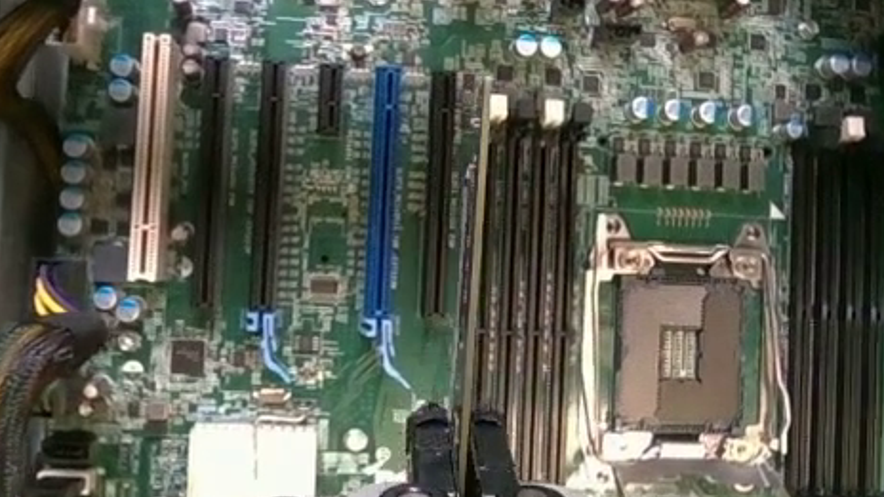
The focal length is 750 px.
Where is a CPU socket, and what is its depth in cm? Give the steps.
Pixel: (684, 336)
Endpoints: (678, 431), (681, 280)
Size in the image = √((681 - 678)² + (431 - 280)²) = 151 px
Physical size ≈ 5.7 cm
Distance from the camera = focal length × physical size / size in the image = 750 × 5.7 / 151 = 28.3 cm
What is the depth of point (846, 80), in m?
0.295
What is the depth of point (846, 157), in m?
0.288
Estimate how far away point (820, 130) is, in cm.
28.3
